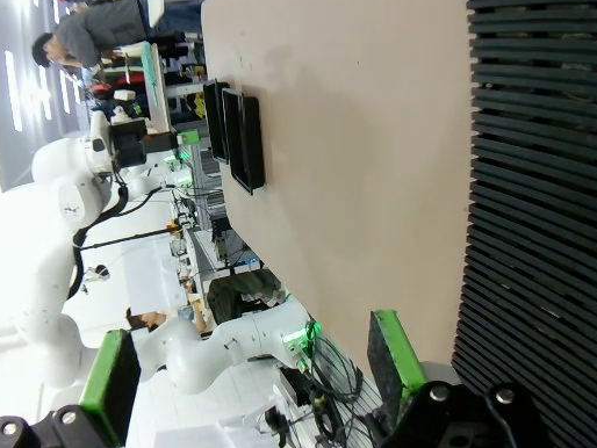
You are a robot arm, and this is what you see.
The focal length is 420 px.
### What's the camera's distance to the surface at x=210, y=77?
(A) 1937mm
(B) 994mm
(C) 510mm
(B) 994mm

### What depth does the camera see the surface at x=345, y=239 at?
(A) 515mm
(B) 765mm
(A) 515mm

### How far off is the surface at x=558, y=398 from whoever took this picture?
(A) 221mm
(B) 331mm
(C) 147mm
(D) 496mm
(A) 221mm

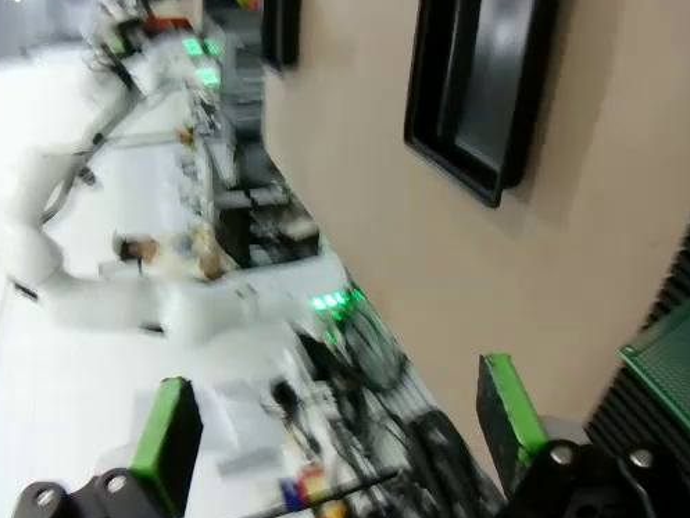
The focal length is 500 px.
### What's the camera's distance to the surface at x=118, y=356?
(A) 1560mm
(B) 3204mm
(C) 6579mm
(B) 3204mm

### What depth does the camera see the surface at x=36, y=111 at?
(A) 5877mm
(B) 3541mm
(B) 3541mm

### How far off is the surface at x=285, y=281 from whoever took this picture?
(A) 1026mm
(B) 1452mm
(A) 1026mm

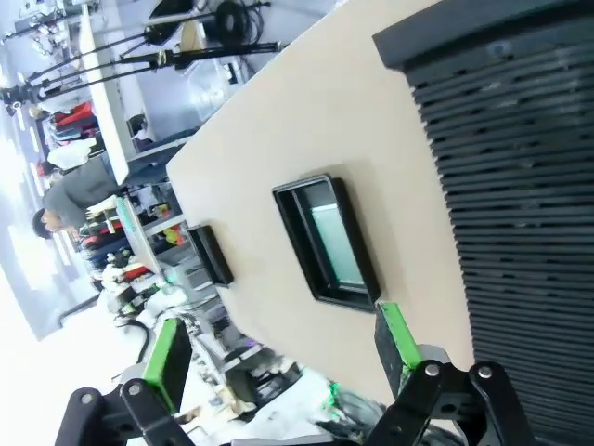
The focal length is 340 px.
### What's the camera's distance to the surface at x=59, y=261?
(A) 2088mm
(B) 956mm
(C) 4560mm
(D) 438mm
(C) 4560mm

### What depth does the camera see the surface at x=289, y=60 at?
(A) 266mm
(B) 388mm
(B) 388mm

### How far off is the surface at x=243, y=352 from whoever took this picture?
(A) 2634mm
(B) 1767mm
(A) 2634mm

